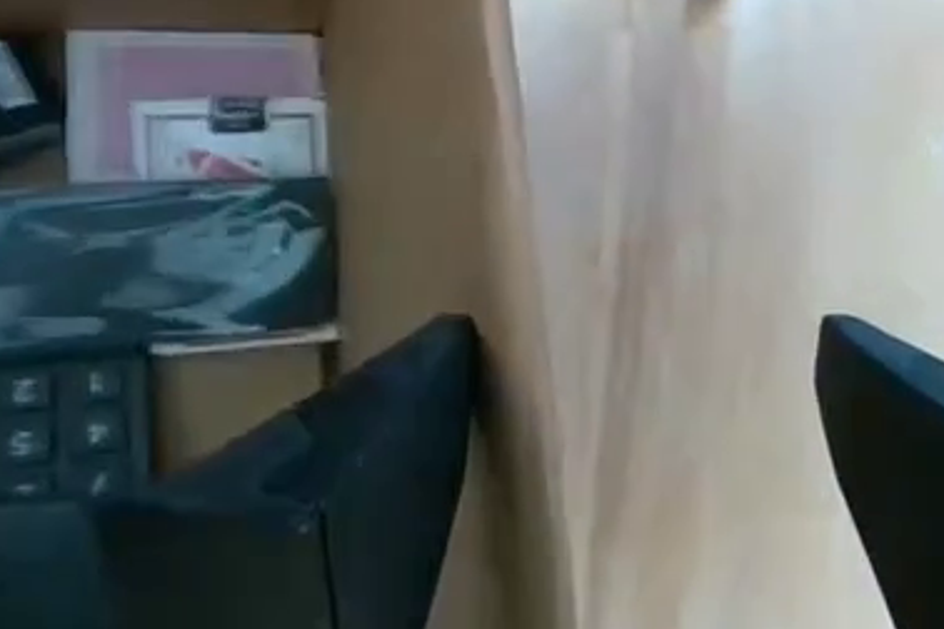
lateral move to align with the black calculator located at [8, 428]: Left by 17 centimetres.
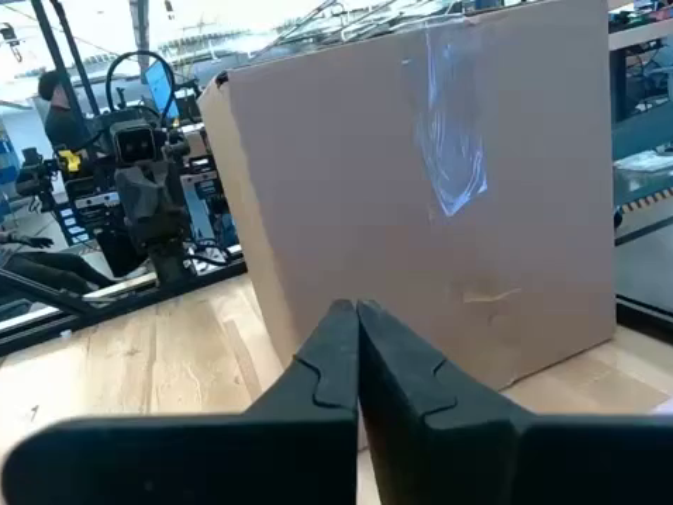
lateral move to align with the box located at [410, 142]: Right by 5 centimetres.
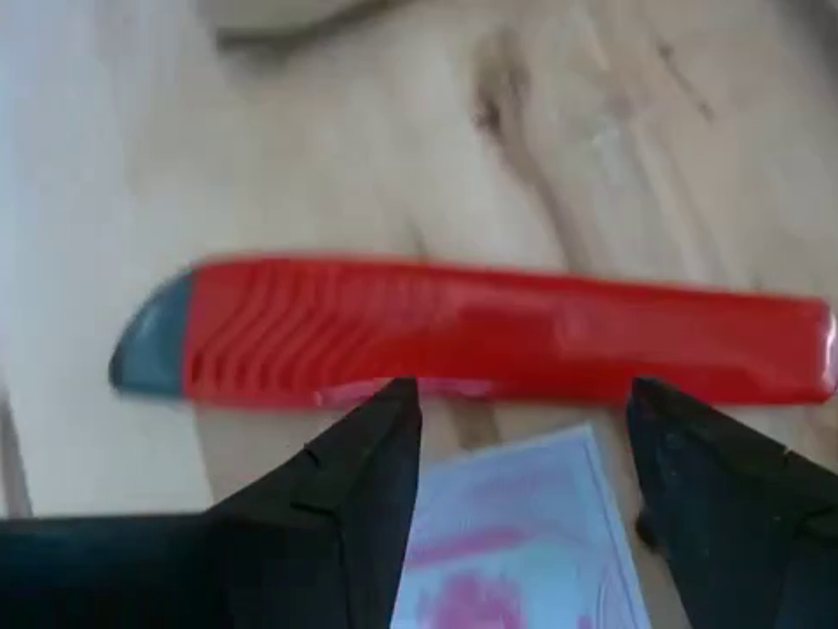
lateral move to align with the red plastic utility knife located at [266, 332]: Left by 5 centimetres.
